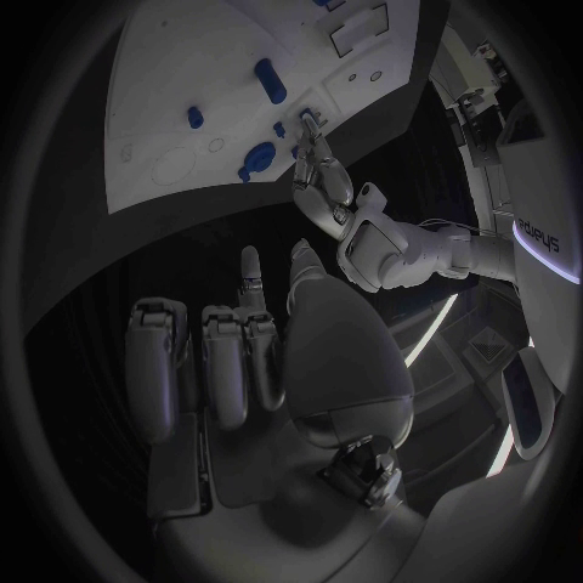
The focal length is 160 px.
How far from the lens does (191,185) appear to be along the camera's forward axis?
22.0 cm

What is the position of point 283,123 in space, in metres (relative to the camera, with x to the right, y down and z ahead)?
(-0.007, -0.216, 0.208)

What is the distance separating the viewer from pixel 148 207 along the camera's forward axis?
0.621ft

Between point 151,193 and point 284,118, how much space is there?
218 mm

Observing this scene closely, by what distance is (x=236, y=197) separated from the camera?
384 mm

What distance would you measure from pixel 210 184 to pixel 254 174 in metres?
0.11

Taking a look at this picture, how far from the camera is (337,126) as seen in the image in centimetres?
28.7

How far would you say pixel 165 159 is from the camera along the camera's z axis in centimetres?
13.9

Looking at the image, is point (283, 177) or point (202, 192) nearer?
point (202, 192)

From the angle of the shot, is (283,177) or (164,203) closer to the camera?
(164,203)

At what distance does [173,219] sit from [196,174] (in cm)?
12.1

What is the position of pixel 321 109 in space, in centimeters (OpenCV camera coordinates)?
(5.5, -23.9, 20.1)

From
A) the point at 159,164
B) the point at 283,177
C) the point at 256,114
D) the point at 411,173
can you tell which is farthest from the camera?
the point at 411,173

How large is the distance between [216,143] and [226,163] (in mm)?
54

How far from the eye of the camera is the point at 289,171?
0.42 meters

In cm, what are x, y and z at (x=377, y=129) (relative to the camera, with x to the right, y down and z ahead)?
(27.8, -40.5, 36.6)

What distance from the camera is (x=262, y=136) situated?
0.22 meters

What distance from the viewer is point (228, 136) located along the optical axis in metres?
0.18

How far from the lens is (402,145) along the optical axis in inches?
36.44

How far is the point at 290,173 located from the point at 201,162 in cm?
30.9

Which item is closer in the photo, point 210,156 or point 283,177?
point 210,156

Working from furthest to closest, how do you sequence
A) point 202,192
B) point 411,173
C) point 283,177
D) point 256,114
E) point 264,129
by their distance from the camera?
point 411,173 → point 283,177 → point 202,192 → point 264,129 → point 256,114

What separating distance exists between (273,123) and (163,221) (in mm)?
250
